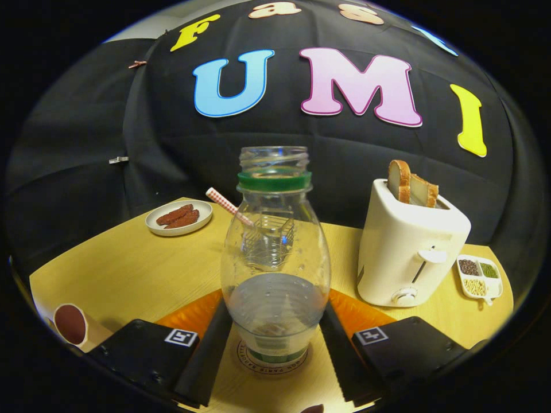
The distance separating the white toaster near 409,246 and the point at 422,191 is roughly 10.5 cm.
Subtracting the depth of the wooden table near 134,269 from that of the white plate near 170,231 gives 11.6 cm.
The camera sees the white toaster near 409,246 at a depth of 15.0 cm.
The camera is separated from the point at 422,191 by 19.6 cm.
